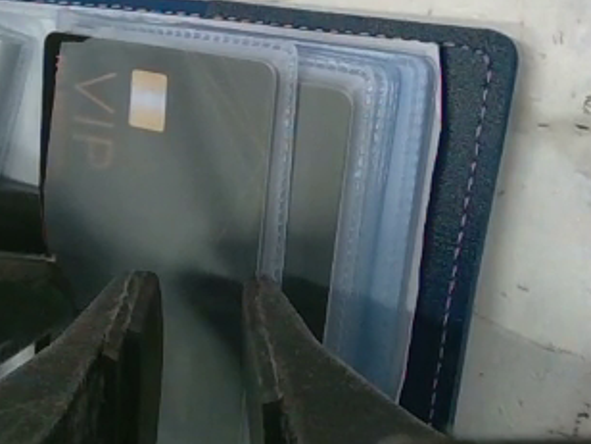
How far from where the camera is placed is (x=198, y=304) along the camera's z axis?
0.16 metres

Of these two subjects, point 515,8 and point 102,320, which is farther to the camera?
point 515,8

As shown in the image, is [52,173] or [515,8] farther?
[52,173]

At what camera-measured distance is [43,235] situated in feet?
0.57

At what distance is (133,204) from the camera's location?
160 mm

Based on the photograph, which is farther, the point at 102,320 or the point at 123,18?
the point at 123,18

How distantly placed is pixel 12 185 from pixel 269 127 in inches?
2.56

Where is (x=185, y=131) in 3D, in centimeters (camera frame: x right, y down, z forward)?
(-2.1, -1.7, 15.2)

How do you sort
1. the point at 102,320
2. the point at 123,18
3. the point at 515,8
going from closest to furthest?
the point at 102,320 < the point at 515,8 < the point at 123,18

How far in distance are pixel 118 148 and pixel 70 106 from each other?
0.046 feet

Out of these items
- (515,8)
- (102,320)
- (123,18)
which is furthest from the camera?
(123,18)

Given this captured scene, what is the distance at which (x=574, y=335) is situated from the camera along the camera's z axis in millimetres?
144

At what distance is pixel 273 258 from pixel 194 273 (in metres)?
0.02

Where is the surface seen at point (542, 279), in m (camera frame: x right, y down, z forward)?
(0.041, 0.010, 0.144)

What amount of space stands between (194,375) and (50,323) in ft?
0.10

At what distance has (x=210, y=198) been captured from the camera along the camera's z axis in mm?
153

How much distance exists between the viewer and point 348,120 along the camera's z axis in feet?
0.46

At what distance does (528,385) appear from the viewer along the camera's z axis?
149 mm

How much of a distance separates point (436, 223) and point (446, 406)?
33mm

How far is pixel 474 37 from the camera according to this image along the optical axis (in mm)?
139

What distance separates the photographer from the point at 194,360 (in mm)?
162

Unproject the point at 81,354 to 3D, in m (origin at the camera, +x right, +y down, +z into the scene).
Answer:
(-0.026, 0.016, 0.102)

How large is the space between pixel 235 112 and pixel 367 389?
0.07 metres
